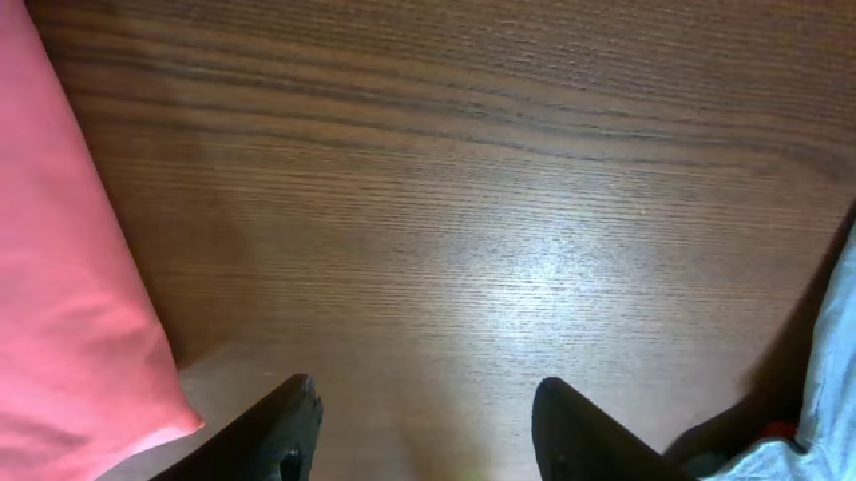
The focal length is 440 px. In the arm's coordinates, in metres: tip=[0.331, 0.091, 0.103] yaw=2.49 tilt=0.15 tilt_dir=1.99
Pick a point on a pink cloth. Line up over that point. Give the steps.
Pink cloth: at (94, 406)
Going straight down, the gripper lands at: (393, 197)
Offset right in the image ≈ -0.116 m
Offset up in the image ≈ -0.057 m
Image right, in the arm's axes = (cos(yaw), sin(yaw)) = (cos(2.49), sin(2.49)) = (-0.795, 0.606)
Image up, in the arm's axes = (-sin(yaw), cos(yaw)) = (-0.606, -0.795)
Move = offset right × image right + offset up × image up = -0.116 × (-0.795, 0.606) + (-0.057) × (-0.606, -0.795) = (0.127, -0.025) m
Goal = tip + move = (0.331, 0.091) + (0.127, -0.025) = (0.458, 0.066) m
Distance to move = √(0.127² + (-0.025)²) = 0.129 m
Lined up already (within 0.02 m)? 0.129 ≥ 0.02, so no
